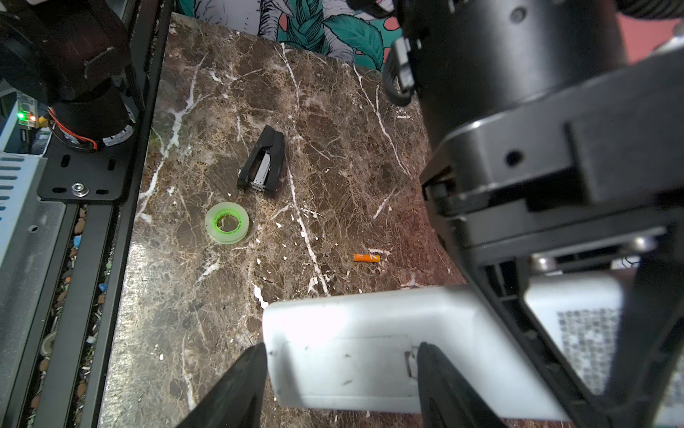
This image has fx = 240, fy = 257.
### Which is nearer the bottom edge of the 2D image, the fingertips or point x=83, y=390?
Point x=83, y=390

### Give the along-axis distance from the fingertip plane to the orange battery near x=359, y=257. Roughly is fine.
Approximately 23 centimetres

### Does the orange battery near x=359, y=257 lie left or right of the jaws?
Right

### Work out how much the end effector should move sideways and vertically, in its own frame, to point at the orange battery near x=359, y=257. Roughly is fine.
Right 3 centimetres, then down 12 centimetres

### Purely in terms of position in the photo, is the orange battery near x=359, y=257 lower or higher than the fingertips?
Higher

